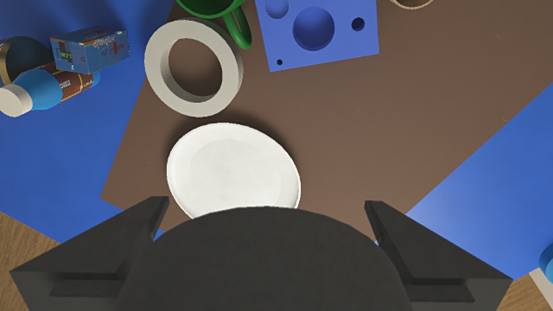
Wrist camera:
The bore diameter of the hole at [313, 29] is 4.0cm.
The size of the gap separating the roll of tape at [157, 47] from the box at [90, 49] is 3.1cm.
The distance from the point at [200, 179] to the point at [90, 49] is 22.3cm.
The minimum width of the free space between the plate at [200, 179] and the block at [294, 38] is 9.2cm.
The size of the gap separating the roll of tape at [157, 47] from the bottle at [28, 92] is 7.8cm.
